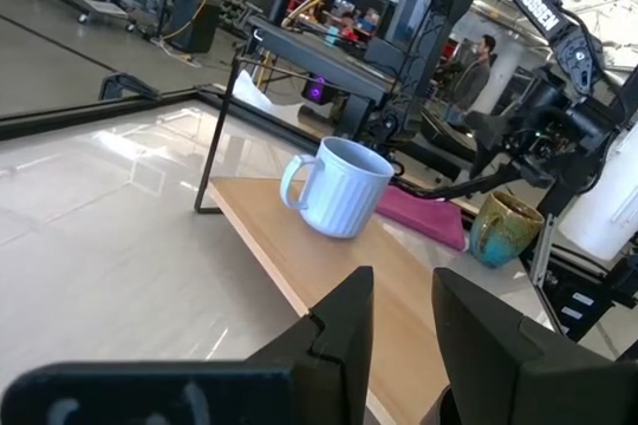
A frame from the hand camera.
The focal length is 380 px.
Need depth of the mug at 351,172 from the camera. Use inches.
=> 14.9
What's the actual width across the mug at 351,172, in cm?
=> 10.1
